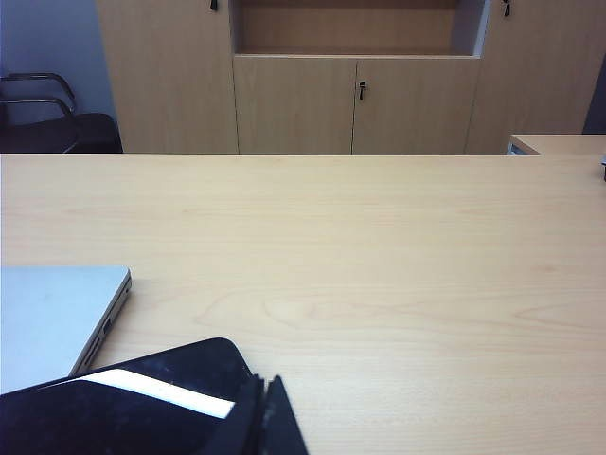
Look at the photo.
the phone at pixel (122, 403) z distance from camera (centimetres): 24.8
point (194, 103) z distance from camera (centimetres): 186.0
point (352, 51) z distance from camera (centimetres): 215.7
point (215, 404) z distance from camera (centimetres): 25.6
